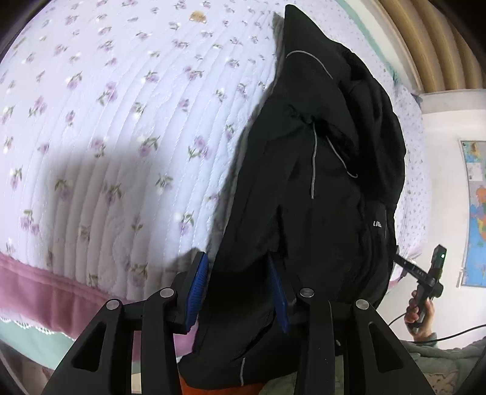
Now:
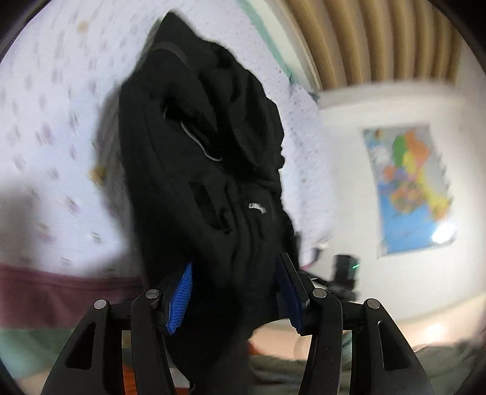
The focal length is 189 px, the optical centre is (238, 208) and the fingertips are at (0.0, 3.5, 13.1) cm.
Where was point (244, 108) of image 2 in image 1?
[380, 127]
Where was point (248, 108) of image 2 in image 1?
[381, 126]
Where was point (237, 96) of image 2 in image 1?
[377, 116]
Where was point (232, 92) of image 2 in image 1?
[372, 111]
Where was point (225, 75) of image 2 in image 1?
[364, 90]
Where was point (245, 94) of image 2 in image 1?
[382, 112]
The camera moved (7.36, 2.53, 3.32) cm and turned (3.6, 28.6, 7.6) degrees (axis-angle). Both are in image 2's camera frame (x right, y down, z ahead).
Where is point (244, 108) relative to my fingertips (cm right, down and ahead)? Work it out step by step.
Match in image 1: (380, 127)
Lens distortion: too large to triangulate
Depth ≈ 25.9 cm
Right of the camera ≈ 1.0 cm
Down from the camera ≈ -15.1 cm
Offset = (right, down, depth) - fingertips = (1.0, -15.1, 25.9) - (0.0, 3.5, 13.1) = (1.0, -18.6, 12.8) cm
If I closed now, would that point be between the fingertips? no
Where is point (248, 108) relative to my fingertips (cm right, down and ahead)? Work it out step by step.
Match in image 1: (381, 126)
Lens distortion: too large to triangulate
Depth ≈ 27.1 cm
Right of the camera ≈ 1.6 cm
Down from the camera ≈ -15.8 cm
Offset = (right, down, depth) - fingertips = (1.6, -15.8, 27.1) - (0.0, 3.5, 13.1) = (1.6, -19.3, 14.0) cm
If I closed now, would that point be between the fingertips? no
